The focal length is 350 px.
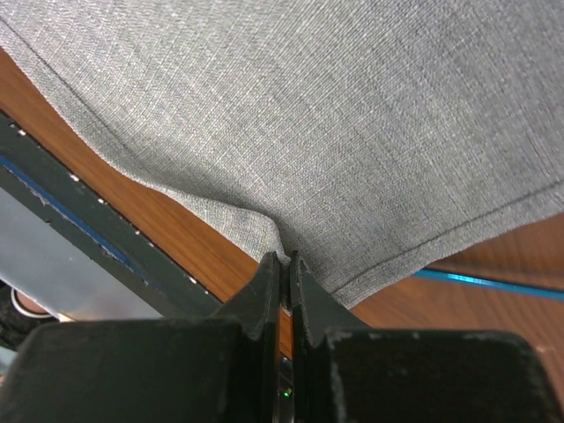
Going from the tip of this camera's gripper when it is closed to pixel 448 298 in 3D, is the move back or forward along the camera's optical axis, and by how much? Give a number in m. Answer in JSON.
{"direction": "forward", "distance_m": 0.019}

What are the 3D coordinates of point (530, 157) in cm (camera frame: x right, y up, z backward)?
(7.5, 1.9, -10.7)

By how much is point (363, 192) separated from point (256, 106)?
5.4cm

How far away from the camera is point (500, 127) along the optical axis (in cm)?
10.5

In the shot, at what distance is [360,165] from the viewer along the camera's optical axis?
0.132 metres

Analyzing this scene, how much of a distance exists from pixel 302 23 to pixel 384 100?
35 mm

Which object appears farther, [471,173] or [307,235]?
[307,235]

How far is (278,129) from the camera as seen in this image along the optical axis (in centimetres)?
13.6

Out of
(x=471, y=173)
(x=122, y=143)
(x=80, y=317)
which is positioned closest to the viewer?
(x=471, y=173)

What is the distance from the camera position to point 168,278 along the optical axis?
29.7cm

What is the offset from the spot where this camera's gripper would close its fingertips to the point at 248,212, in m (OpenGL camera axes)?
(-0.017, 0.020, -0.011)

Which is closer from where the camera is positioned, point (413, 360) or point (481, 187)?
point (413, 360)

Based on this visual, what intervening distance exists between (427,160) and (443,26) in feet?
0.140

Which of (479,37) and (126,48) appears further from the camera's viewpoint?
(126,48)

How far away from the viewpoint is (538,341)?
0.163m

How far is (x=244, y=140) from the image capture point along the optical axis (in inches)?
5.69

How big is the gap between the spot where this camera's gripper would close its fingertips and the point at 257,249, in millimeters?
21

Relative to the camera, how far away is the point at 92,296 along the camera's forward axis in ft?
1.444

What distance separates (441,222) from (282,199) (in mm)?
66

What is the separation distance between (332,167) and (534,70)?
0.227 feet

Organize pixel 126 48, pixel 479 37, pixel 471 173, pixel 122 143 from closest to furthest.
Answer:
pixel 479 37 → pixel 471 173 → pixel 126 48 → pixel 122 143

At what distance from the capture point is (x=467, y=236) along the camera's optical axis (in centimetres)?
13.2

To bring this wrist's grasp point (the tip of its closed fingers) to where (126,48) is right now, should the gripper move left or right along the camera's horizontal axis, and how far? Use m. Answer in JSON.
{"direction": "left", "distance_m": 0.064}

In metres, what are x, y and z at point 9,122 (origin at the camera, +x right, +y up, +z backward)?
(-0.186, 0.063, -0.228)

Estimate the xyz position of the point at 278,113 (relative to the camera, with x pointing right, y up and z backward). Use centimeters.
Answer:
(-0.4, 3.9, -13.1)

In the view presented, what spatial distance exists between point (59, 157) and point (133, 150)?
102 mm

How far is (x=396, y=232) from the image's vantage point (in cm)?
14.5
